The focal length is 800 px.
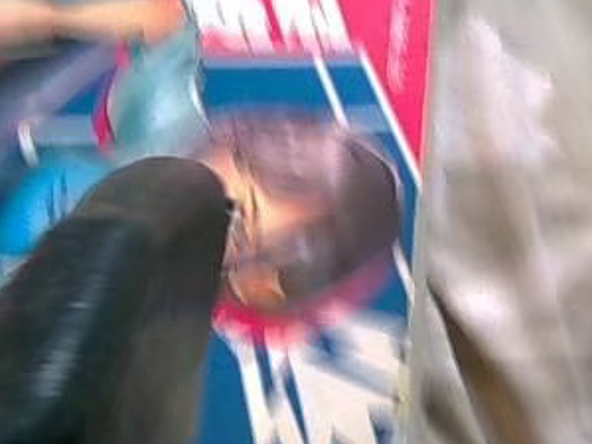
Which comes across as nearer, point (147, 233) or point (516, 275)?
point (147, 233)

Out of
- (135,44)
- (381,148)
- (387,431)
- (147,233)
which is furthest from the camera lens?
(135,44)

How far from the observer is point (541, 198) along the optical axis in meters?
0.172

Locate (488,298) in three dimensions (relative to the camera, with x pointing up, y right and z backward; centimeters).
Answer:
(-1.7, 4.1, -16.4)

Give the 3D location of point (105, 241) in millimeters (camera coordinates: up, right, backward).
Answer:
(-2, -17, -72)

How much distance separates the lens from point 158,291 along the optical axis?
2.77 inches

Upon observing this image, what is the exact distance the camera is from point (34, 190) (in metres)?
0.185

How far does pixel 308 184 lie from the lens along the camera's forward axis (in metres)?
0.173

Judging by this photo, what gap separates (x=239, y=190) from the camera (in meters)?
0.174

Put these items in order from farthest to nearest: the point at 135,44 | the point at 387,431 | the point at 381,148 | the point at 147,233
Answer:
the point at 135,44 → the point at 381,148 → the point at 387,431 → the point at 147,233

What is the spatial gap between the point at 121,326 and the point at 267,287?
9.9cm

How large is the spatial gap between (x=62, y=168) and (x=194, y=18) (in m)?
0.049

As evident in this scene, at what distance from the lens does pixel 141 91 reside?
0.192 metres

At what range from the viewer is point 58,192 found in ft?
0.602

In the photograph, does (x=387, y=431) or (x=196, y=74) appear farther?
(x=196, y=74)

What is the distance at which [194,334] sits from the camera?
0.084 meters

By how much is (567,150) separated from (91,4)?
0.123m

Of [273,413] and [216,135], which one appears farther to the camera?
[216,135]

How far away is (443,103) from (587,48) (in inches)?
1.54

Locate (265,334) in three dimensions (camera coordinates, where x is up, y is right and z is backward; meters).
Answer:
(-0.023, -0.006, -0.158)

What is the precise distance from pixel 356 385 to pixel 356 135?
0.187ft

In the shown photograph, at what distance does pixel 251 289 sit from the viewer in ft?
0.535
